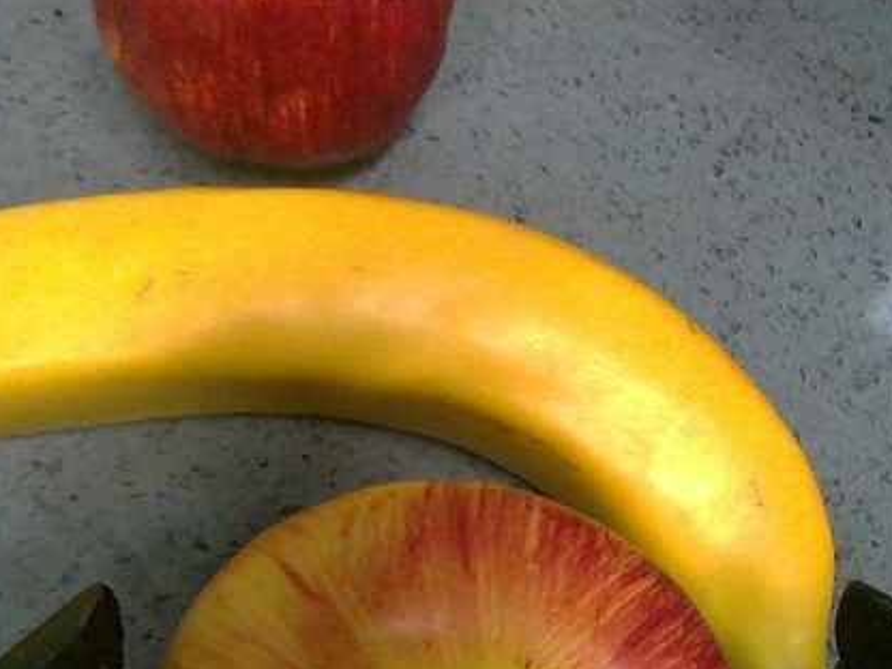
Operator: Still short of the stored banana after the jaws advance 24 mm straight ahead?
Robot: yes
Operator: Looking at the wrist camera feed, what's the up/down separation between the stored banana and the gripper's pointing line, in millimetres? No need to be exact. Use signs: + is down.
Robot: -16
